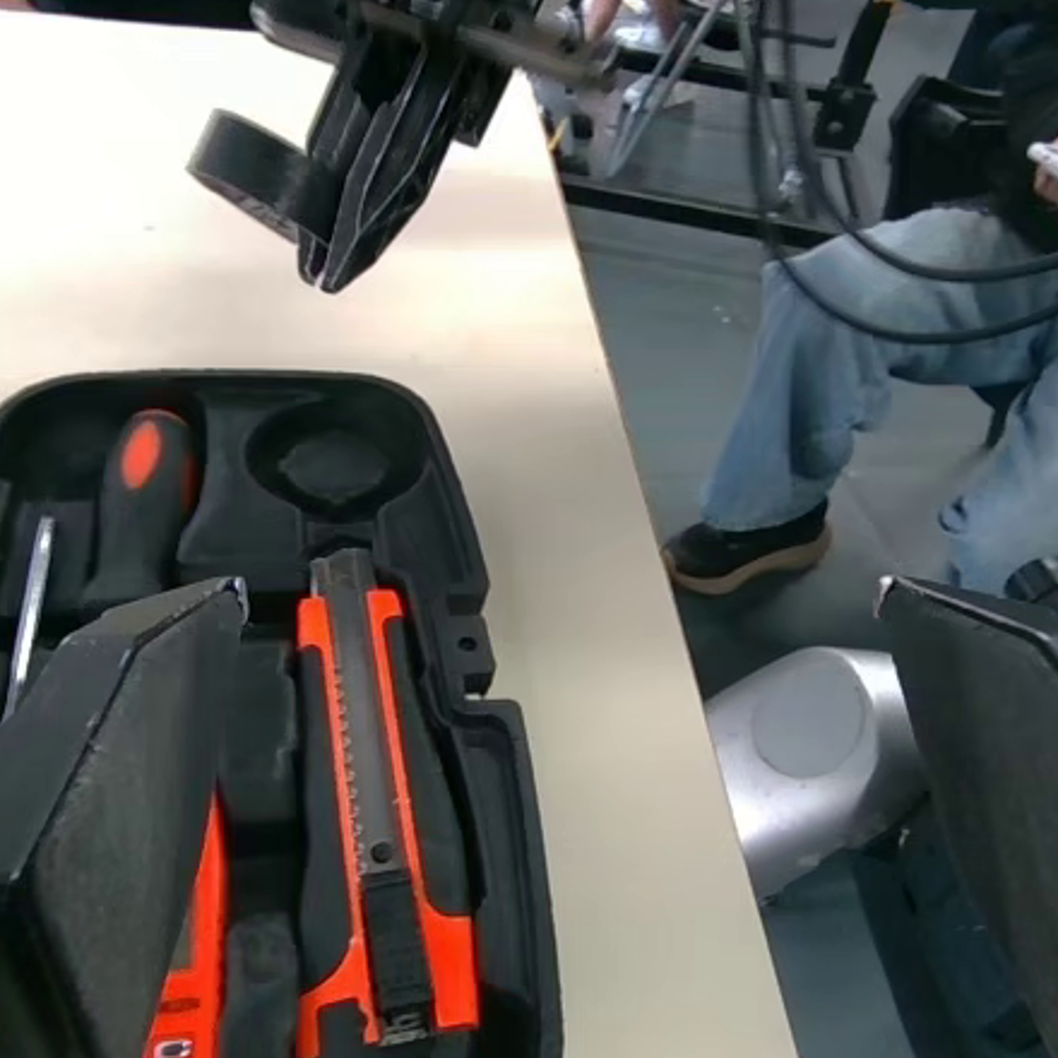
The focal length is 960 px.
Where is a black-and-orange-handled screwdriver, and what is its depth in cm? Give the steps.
Pixel: (147, 494)
Opposite edges: (99, 508), (185, 523)
Size in pixels = √((185 - 99)² + (523 - 508)²) = 87 px
True size ≈ 2.4 cm
Distance from the camera = focal length × true size / size in pixels = 960 × 2.4 / 87 = 26.5 cm
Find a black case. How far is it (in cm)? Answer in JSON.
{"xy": [321, 462], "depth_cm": 30.6}
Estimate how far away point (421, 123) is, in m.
0.268
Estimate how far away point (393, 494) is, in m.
0.296
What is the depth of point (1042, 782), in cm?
7.3
